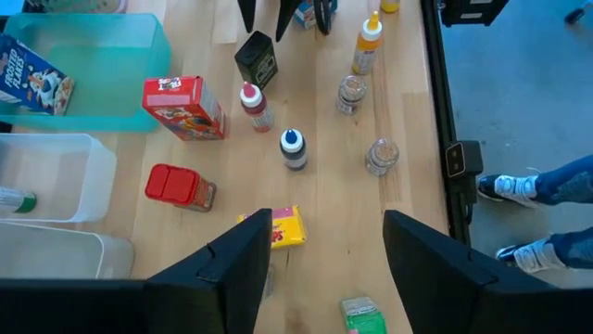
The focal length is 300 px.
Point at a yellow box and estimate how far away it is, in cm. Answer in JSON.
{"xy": [284, 225], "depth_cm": 32.2}
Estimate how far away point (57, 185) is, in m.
0.478
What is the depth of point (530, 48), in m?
1.414
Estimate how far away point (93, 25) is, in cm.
50.8
